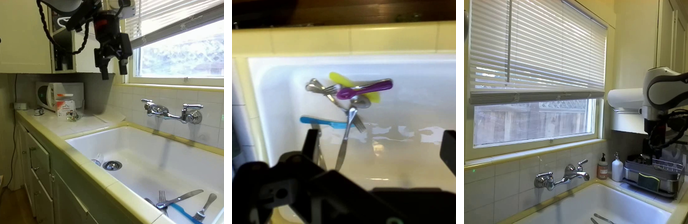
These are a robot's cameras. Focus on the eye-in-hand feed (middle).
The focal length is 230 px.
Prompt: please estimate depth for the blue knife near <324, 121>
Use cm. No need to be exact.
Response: 70

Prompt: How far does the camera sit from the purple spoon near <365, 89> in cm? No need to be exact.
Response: 63

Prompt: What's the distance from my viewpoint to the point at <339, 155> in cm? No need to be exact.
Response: 74

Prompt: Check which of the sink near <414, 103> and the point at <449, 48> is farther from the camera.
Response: sink near <414, 103>

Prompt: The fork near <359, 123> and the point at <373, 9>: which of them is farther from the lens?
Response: point at <373, 9>

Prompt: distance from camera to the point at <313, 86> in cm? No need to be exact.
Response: 66

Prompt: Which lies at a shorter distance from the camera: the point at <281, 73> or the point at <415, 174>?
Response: point at <281, 73>

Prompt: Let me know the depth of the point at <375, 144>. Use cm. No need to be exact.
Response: 71

